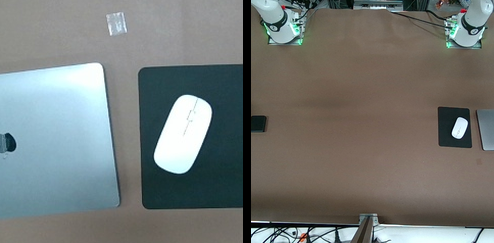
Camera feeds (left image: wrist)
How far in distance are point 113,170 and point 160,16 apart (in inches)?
8.91

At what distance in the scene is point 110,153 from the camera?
564 mm

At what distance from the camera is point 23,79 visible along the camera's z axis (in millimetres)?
563

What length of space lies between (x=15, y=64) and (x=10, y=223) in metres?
0.236

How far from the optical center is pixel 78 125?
56.3cm

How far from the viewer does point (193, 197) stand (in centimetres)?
57.1

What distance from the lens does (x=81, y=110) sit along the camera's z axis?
561mm

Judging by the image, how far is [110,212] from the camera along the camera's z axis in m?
0.585

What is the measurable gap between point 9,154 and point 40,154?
0.045 m

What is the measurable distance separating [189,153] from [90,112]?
0.152 meters

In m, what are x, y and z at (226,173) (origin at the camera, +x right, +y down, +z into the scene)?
(0.151, 0.074, 0.563)

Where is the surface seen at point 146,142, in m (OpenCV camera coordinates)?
(0.036, 0.030, 0.569)

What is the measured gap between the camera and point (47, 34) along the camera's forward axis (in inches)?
22.29

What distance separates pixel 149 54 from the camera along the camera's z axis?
0.556 m

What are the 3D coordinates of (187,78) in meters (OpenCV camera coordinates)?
(0.093, -0.061, 0.555)

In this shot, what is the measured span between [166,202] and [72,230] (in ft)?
0.480

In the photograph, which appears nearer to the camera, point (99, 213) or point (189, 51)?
point (189, 51)

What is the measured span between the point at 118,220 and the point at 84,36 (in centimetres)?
27.3

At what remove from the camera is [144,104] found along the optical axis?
56.4 cm
